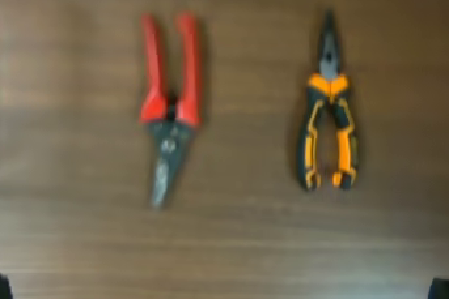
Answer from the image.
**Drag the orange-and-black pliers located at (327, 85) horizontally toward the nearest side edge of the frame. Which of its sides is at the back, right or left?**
Left.

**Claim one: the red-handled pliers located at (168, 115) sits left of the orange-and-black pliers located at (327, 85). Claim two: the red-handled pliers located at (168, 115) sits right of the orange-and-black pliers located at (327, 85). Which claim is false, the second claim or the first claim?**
The second claim.

